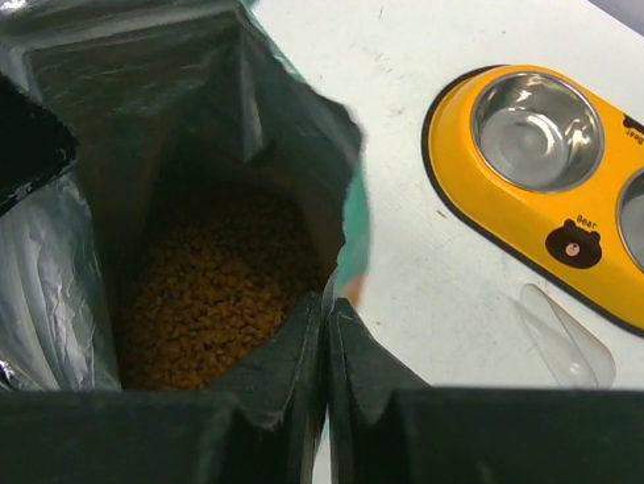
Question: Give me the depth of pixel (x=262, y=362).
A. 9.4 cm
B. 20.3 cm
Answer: A. 9.4 cm

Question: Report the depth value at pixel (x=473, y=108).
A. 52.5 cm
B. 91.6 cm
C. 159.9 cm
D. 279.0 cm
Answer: A. 52.5 cm

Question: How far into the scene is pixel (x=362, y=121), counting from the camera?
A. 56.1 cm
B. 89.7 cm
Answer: A. 56.1 cm

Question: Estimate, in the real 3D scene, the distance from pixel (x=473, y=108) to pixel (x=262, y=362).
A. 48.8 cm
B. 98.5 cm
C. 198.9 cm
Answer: A. 48.8 cm

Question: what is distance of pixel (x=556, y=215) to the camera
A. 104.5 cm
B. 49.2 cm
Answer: B. 49.2 cm

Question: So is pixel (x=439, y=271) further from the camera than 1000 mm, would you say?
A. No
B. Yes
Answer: A. No

